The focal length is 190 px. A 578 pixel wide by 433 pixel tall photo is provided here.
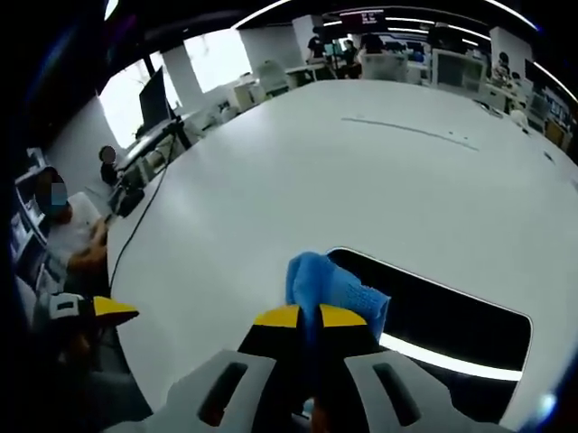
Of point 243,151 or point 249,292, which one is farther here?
point 243,151

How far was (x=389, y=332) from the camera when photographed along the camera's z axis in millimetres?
106

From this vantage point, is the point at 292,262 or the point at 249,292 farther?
the point at 249,292

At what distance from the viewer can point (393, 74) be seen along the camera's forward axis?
4.006 feet

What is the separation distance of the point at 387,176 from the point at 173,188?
16.14 inches

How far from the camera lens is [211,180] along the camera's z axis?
0.31 m

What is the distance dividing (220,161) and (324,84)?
0.73 m

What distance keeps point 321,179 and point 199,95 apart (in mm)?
5099

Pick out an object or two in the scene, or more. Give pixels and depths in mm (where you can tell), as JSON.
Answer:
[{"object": "blue cleaning cloth", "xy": [330, 284], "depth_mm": 113}, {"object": "round white table", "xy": [361, 153], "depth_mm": 260}, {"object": "cable", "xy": [137, 225]}, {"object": "flat rectangular mirror", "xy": [452, 316]}]

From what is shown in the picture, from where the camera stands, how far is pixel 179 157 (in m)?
0.50

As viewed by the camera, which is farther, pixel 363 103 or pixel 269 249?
pixel 363 103

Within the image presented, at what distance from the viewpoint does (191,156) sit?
0.46 meters

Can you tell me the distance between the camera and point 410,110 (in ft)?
1.18

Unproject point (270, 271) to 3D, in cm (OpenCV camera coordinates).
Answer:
(-2.8, 4.7, 16.8)

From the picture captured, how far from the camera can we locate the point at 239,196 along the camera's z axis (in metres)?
0.26

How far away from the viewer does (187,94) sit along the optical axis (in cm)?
324.0

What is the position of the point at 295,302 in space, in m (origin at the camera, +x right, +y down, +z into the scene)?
(-0.003, 0.052, 0.112)

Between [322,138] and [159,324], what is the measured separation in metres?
0.38
